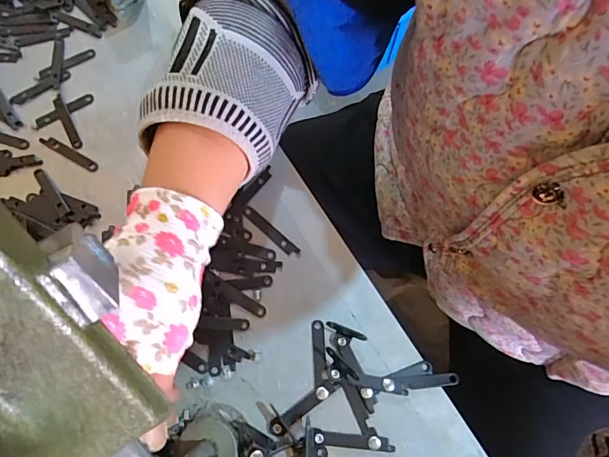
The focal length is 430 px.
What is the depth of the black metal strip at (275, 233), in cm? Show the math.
Opposite edges: (245, 208), (298, 255)
Real span ~ 5.4 cm
Apparent span = sqrt((298 - 245)**2 + (255 - 208)**2) = 71 px
Depth = focal length * real span / apparent span = 430 * 5.4 / 71 = 32.7 cm
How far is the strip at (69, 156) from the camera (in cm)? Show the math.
Opposite edges: (41, 138), (97, 170)
Real span ~ 5.2 cm
Apparent span = sqrt((97 - 41)**2 + (170 - 138)**2) = 64 px
Depth = focal length * real span / apparent span = 430 * 5.2 / 64 = 34.9 cm
